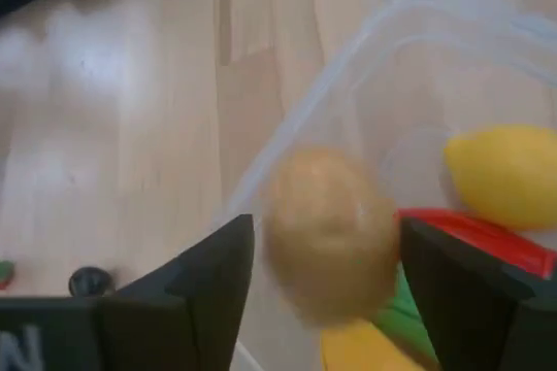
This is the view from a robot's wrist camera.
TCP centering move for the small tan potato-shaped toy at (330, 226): 0.1 centimeters right / 0.6 centimeters up
